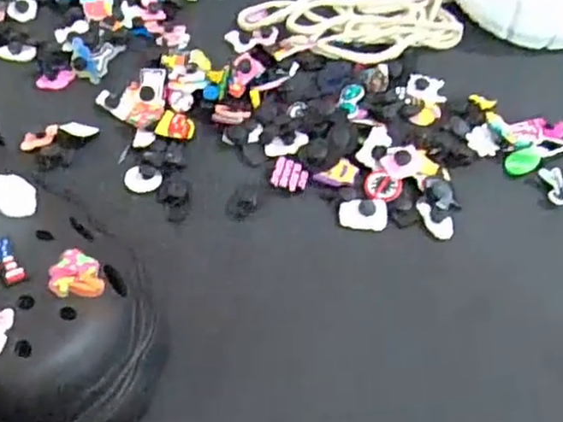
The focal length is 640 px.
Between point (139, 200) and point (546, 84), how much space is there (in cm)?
34.1

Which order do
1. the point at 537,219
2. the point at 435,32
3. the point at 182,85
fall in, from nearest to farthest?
the point at 537,219
the point at 182,85
the point at 435,32

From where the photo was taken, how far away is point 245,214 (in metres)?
0.425

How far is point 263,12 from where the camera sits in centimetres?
55.2

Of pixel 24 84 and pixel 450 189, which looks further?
pixel 24 84

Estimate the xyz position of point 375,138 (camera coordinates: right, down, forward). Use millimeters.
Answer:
(65, -50, 440)

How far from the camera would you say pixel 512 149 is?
46.0cm

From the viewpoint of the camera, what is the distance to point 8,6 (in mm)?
538

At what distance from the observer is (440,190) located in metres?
0.432

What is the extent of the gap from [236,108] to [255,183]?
0.227 feet

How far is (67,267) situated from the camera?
30.3 cm

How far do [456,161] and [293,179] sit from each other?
0.400 feet

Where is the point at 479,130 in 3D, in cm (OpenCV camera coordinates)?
(14.5, -5.9, 46.7)

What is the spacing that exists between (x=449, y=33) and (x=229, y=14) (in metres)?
0.192

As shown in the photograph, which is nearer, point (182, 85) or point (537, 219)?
point (537, 219)

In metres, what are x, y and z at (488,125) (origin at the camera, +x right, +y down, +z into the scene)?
(0.151, -0.063, 0.466)

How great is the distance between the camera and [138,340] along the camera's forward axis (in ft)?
1.013

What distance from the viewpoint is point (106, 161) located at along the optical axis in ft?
1.438

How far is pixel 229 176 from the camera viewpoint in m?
0.440

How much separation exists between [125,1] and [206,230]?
0.809 ft

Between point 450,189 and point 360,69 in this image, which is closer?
point 450,189

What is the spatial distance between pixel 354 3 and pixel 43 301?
0.399 metres

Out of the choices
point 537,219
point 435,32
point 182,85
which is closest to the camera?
point 537,219
